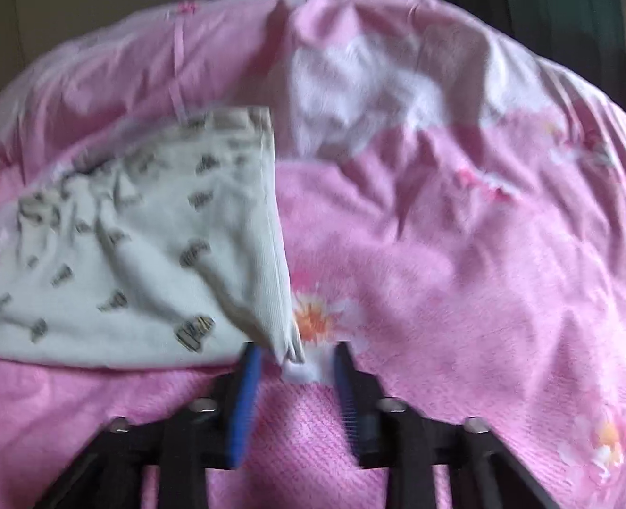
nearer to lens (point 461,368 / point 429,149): Point 461,368
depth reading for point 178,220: 188 mm
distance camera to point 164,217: 193 mm
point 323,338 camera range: 141 mm
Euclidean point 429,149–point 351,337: 160 mm
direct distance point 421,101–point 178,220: 231 mm
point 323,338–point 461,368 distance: 72 mm
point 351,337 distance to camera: 140 mm
